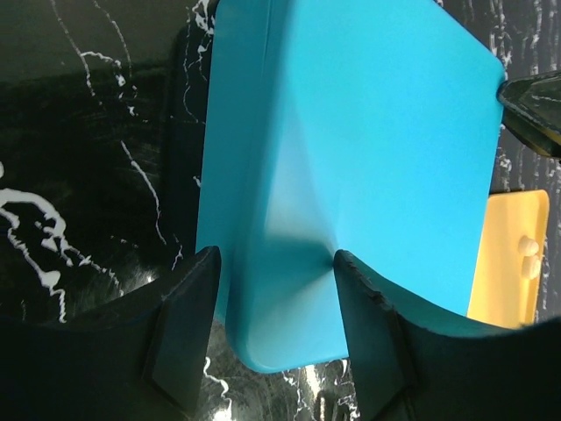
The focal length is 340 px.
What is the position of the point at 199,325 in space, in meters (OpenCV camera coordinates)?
(-0.027, 0.037, 0.113)

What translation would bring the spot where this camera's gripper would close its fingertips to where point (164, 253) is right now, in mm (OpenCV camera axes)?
(-59, 2, 27)

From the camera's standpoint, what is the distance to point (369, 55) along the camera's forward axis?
149 millimetres

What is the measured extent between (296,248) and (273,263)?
0.040ft

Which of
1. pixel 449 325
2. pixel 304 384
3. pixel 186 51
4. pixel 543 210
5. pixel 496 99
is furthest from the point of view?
pixel 543 210

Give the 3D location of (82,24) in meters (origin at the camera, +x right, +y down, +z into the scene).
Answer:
(-0.084, -0.080, 0.143)

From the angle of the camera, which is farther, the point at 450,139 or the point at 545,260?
the point at 545,260

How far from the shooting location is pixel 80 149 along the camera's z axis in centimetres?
14.8

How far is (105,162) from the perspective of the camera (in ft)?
0.51

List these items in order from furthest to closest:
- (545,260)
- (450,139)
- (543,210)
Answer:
(545,260)
(543,210)
(450,139)

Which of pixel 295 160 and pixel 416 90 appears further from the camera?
pixel 416 90

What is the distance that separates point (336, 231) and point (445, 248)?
3.73 inches

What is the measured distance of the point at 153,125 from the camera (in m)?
0.17

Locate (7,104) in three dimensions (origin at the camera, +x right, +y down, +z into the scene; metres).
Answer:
(-0.107, -0.042, 0.132)

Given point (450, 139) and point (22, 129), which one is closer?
point (22, 129)

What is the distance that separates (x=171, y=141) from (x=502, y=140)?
393mm

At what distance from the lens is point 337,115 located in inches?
5.67

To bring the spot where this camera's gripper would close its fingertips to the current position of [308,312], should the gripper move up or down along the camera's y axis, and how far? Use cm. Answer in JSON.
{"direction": "down", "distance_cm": 2.4}

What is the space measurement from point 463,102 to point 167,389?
0.678 feet

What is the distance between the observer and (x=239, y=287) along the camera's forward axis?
5.24 inches

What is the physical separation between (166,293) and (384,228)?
11.5 centimetres

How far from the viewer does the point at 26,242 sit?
0.14m

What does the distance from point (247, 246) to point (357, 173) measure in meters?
0.06

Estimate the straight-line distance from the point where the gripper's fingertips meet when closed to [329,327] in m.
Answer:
0.04

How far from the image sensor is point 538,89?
214 millimetres

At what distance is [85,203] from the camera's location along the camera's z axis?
0.499 feet

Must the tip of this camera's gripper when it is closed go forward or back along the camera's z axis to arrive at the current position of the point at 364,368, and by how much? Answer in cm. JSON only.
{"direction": "back", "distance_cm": 5.0}
